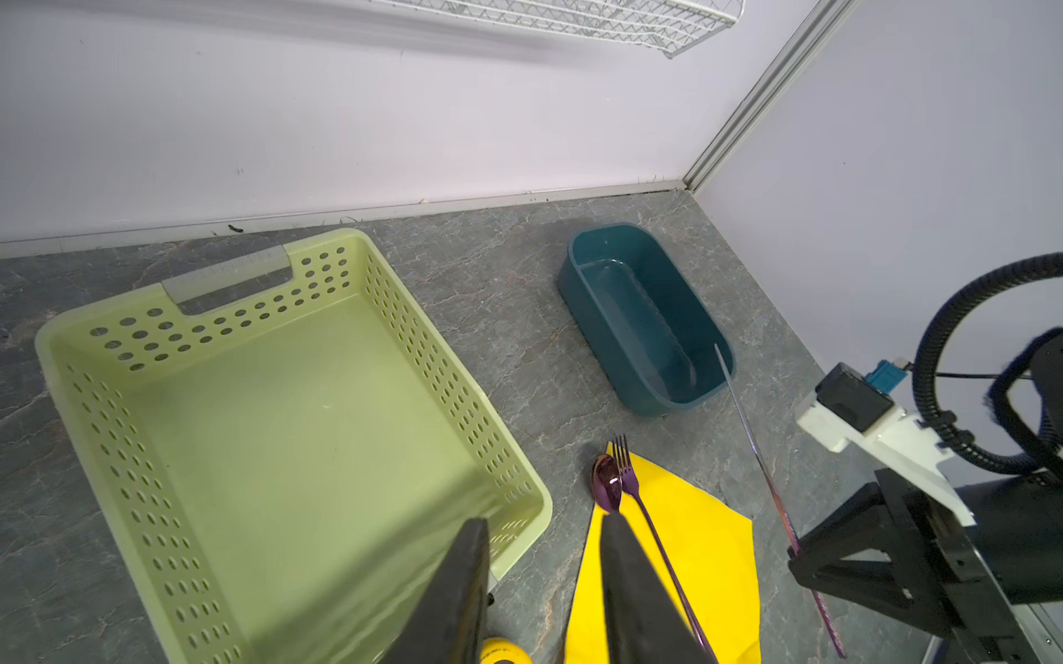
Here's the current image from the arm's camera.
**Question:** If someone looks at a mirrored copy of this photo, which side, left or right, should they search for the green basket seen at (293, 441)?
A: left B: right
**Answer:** B

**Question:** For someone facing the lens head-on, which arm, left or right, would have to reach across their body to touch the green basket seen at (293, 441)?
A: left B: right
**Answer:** A

